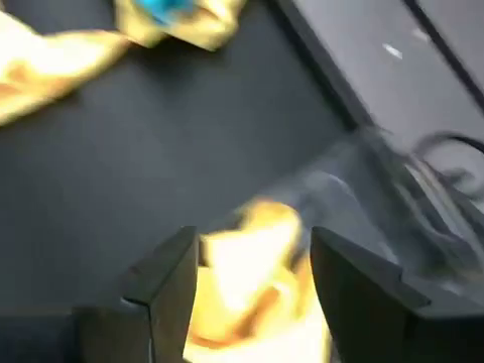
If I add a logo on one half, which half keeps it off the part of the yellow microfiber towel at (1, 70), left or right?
right

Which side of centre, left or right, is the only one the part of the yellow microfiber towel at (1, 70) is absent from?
right

